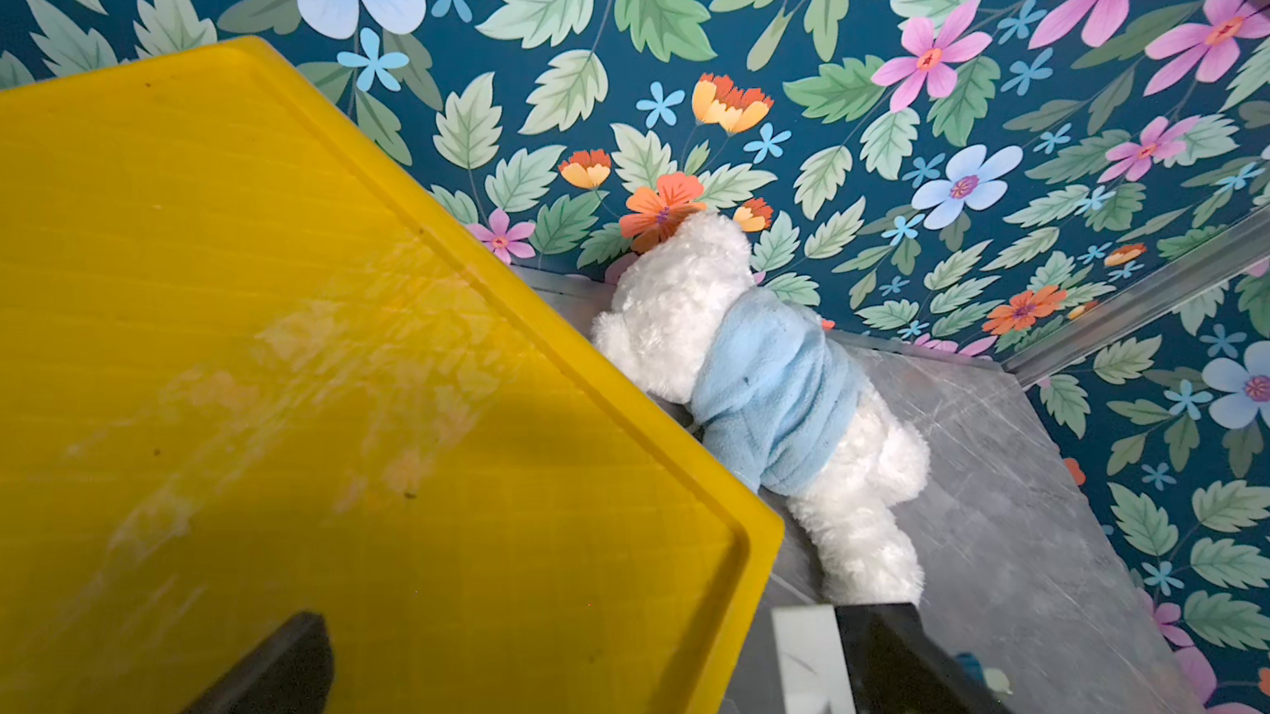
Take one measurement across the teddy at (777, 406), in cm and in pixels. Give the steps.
Physical size: about 27.8 cm
Endpoints: (640, 257), (916, 556)
Size in pixels = sqrt((916 - 640)^2 + (556 - 257)^2) = 407 px
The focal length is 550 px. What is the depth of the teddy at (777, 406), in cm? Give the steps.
Distance from the camera = focal length * physical size / size in pixels = 550 * 27.8 / 407 = 37.6 cm
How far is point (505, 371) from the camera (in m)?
0.131
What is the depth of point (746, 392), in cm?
37.6
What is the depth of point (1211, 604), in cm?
57.2
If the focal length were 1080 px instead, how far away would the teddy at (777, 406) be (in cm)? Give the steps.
Distance from the camera = focal length * physical size / size in pixels = 1080 * 27.8 / 407 = 73.8 cm
